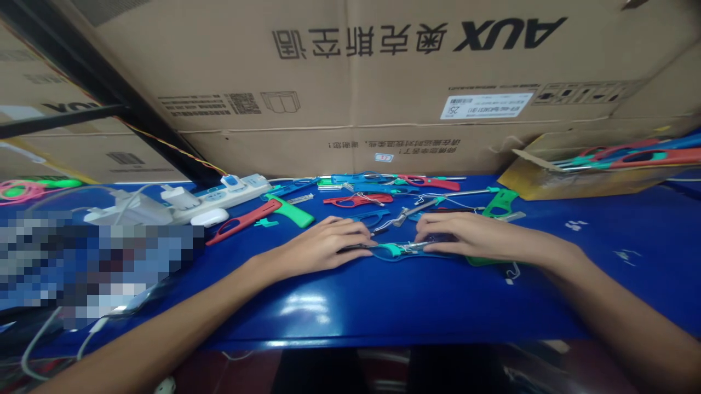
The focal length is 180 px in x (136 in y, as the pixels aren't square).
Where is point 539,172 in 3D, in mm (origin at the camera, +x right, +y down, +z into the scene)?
(371, -66, 357)

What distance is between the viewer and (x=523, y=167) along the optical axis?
0.380 m

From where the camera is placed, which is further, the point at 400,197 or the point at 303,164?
the point at 303,164

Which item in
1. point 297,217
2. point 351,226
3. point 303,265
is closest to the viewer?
point 303,265

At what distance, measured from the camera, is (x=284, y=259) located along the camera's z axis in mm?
220

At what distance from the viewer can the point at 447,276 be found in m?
0.256

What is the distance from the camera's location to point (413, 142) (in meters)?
0.384

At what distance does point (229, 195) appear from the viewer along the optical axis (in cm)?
38.0

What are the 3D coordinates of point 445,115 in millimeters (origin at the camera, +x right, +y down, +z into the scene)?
(167, -203, 330)

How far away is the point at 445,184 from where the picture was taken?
0.429 metres

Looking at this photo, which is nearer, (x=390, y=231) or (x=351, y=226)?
(x=351, y=226)

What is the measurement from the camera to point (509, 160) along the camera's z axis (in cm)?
43.6

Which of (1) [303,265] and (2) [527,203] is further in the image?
(2) [527,203]

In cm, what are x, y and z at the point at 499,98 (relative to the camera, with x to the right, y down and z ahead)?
(25.1, -22.7, 30.8)

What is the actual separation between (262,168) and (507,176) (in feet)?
1.945

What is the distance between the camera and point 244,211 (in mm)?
386

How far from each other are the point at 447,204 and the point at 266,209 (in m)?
0.378

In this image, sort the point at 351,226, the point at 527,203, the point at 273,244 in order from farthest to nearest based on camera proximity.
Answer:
the point at 527,203 > the point at 273,244 > the point at 351,226

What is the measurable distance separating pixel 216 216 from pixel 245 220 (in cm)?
6.8

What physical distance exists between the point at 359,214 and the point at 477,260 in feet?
0.701

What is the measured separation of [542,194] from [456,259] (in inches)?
11.34

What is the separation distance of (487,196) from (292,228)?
1.405ft

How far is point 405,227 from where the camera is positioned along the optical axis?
33.6cm
